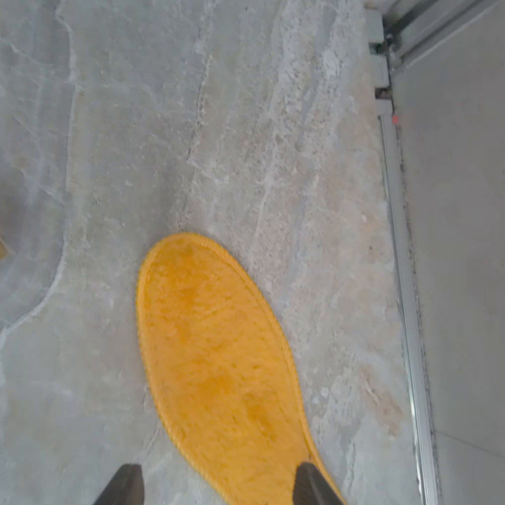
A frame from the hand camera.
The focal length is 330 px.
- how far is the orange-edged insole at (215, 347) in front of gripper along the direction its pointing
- around 3.4 inches
